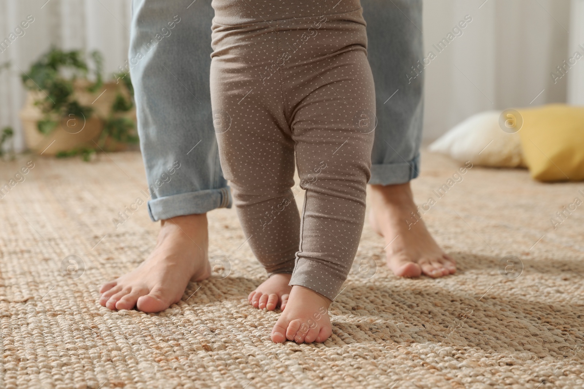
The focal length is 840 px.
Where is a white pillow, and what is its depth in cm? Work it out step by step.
Pixel: (481, 142)
Opposite edges: (433, 142), (520, 148)
Apparent size = √((520 - 433)² + (148 - 142)²) = 87 px
Real size ≈ 18.7 cm
Depth = focal length · real size / apparent size = 840 · 18.7 / 87 = 180.6 cm
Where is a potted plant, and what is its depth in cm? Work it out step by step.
Pixel: (76, 107)
Opposite edges: (22, 79), (137, 136)
Apparent size = √((137 - 22)² + (136 - 79)²) = 128 px
Real size ≈ 32.5 cm
Depth = focal length · real size / apparent size = 840 · 32.5 / 128 = 213.3 cm
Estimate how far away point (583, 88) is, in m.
2.000
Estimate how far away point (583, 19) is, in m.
2.037
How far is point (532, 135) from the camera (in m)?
1.633
